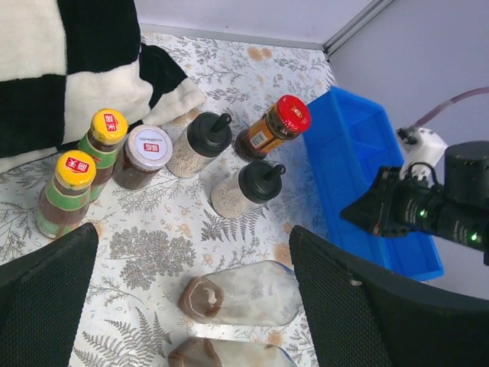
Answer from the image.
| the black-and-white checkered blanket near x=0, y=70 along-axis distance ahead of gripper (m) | 0.20 |
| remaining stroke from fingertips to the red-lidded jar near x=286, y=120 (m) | 0.32 |
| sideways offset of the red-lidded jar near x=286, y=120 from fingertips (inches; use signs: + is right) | +5 |
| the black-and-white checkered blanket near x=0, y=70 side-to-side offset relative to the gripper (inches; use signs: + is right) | -7 |
